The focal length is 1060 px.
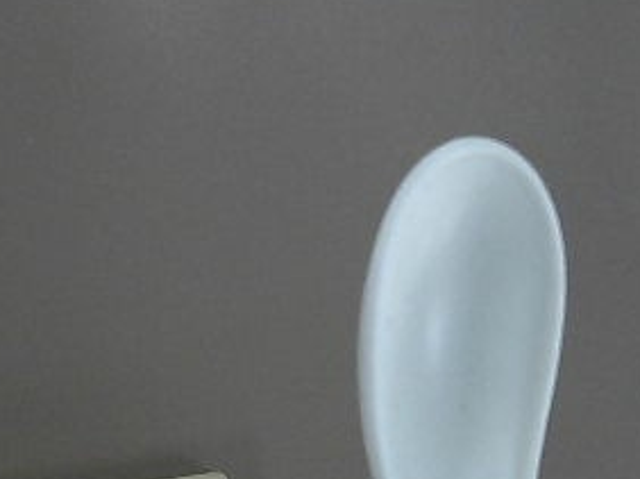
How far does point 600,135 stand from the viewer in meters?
0.406

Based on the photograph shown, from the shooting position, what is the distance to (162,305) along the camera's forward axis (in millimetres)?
352

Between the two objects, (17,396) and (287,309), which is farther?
(287,309)

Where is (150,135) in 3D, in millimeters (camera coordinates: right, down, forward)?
(-56, -35, 367)

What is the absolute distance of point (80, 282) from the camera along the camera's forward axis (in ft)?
1.144

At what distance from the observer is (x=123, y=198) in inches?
14.12

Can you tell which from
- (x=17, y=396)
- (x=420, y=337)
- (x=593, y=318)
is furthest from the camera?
(x=593, y=318)

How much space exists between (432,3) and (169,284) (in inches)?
5.85

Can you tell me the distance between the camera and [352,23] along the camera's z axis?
1.295 feet

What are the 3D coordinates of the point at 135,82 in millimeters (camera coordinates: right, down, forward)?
(-62, -53, 370)

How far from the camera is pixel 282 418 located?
350 millimetres

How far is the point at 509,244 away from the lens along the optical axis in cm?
18.2

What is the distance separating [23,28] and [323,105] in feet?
0.337

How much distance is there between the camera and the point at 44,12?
37.0cm

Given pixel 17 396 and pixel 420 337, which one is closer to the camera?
pixel 420 337

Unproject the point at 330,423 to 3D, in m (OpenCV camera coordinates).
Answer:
(0.003, 0.062, 0.353)

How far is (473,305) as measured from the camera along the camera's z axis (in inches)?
6.92

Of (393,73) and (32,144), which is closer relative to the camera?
(32,144)

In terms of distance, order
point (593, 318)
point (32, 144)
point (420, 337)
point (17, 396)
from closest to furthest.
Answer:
point (420, 337)
point (17, 396)
point (32, 144)
point (593, 318)

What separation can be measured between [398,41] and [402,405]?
0.253m

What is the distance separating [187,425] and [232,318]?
0.038 m

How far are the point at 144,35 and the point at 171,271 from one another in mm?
84
